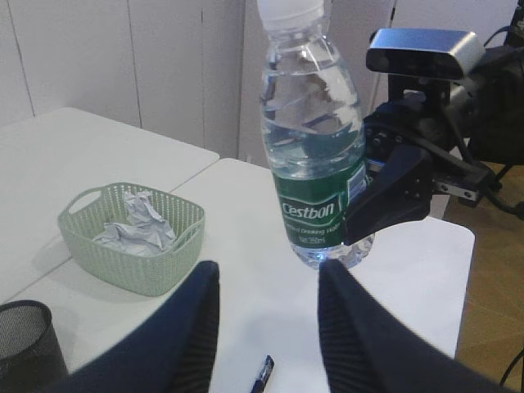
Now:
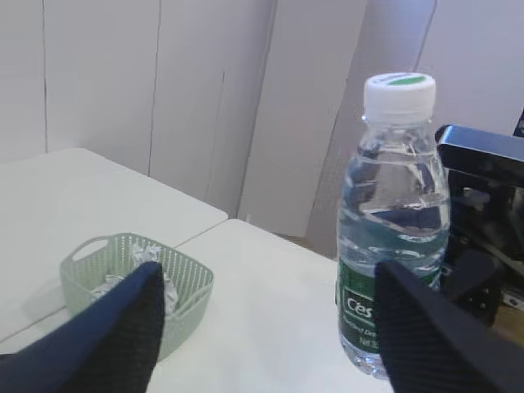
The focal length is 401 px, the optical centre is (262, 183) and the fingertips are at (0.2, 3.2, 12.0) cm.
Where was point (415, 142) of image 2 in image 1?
[313, 47]
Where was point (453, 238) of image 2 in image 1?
[384, 138]
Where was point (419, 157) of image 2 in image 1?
[320, 63]
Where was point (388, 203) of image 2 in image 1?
[299, 113]
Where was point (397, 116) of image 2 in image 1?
[289, 20]
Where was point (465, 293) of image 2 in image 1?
[394, 184]
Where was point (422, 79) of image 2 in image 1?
out of view
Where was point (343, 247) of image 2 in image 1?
[273, 164]
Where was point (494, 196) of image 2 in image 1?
[428, 94]
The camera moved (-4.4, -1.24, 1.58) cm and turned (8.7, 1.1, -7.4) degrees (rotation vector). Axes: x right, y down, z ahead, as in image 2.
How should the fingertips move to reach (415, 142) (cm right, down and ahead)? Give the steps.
Same point in image 1: (313, 47)
Lens distortion: small
With the camera's turn undone = (313, 47) rotated by (-8.7, -1.1, 7.4) degrees = (316, 119)
Disparity in x = 316 − 415 = -99 px
Pixels from centre = 316 − 262 = 54 px
Depth = (focal length × move right − pixels from centre × move ahead) / disparity = (401 × (-4.4) − 54 × 1.58) / (-99) = (-1764.4 − 85.32) / (-99) = -1849.72 / (-99) = 18.7 cm
Right of the camera = (x − centre x) × depth / focal length = (415 − 262) × 18.7 / 401 = 7.1 cm
Down from the camera = (y − centre y) × depth / focal length = (142 − 183) × 18.7 / 401 = -1.9 cm
Offset = (right, down, depth) − fingertips = (7.1, -1.9, 18.7) − (0.2, 3.2, 12.0) = (6.9, -5.1, 6.7) cm
If I closed now, would that point be between the fingertips? no
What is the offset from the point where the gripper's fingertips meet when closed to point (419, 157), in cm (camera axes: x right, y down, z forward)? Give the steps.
Same point in image 1: (320, 63)
Lens distortion: small
With the camera's turn undone = (320, 63) rotated by (-8.7, -1.1, 7.4) degrees = (321, 135)
Disparity in x = 321 − 419 = -98 px
Pixels from centre = 321 − 262 = 59 px
Depth = (focal length × move right − pixels from centre × move ahead) / disparity = (401 × (-4.4) − 59 × 1.58) / (-98) = (-1764.4 − 93.22) / (-98) = -1857.62 / (-98) = 19.0 cm
Right of the camera = (x − centre x) × depth / focal length = (419 − 262) × 19.0 / 401 = 7.4 cm
Down from the camera = (y − centre y) × depth / focal length = (157 − 183) × 19.0 / 401 = -1.2 cm
Offset = (right, down, depth) − fingertips = (7.4, -1.2, 19.0) − (0.2, 3.2, 12.0) = (7.2, -4.4, 7.0) cm
If I closed now, would that point be between the fingertips? no
